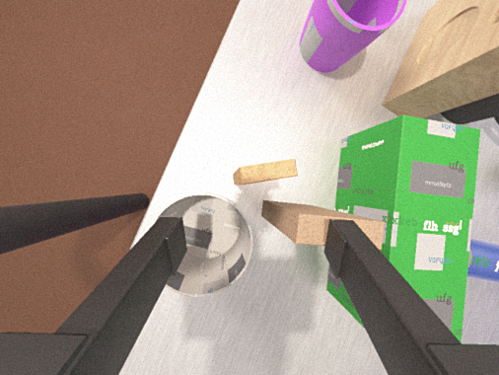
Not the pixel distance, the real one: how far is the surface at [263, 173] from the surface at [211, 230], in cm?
10.6 centimetres.
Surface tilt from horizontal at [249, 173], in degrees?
0 deg.
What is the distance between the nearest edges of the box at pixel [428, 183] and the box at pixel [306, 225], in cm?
3.0 centimetres.
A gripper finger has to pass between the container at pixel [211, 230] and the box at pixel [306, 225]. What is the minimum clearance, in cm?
2.0 centimetres.
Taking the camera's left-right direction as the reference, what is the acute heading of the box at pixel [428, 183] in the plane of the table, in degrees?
84 deg.
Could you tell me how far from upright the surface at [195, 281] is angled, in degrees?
2 deg.
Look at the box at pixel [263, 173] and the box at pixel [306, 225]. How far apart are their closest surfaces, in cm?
2.1 centimetres.
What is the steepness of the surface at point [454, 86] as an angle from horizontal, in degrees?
90 deg.
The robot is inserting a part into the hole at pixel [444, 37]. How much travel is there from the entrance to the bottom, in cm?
0.3 centimetres.
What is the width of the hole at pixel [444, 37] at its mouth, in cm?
4.9 centimetres.
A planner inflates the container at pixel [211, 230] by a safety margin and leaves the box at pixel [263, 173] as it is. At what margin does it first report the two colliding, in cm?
1.3 centimetres.
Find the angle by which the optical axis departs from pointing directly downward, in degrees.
8 deg.
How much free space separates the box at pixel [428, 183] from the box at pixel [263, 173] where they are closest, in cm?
8.4 centimetres.
